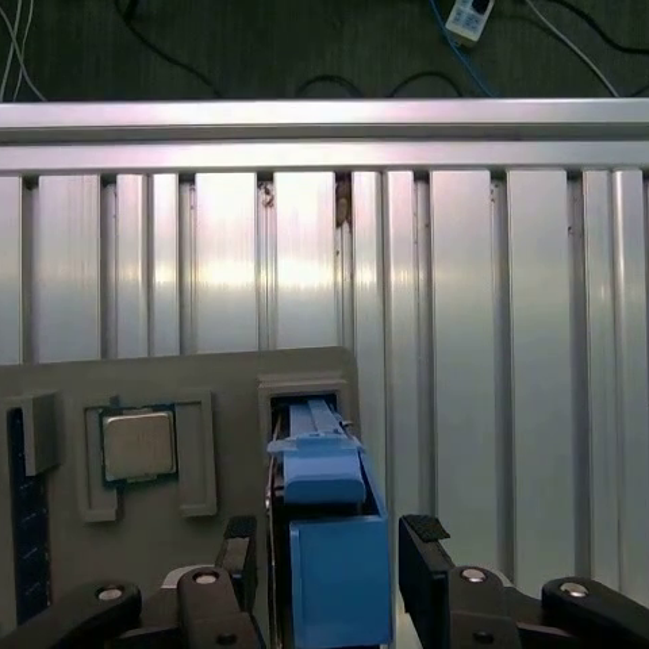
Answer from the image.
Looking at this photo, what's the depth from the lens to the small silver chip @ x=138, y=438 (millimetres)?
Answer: around 251 mm
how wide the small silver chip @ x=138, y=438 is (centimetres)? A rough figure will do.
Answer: around 3 cm
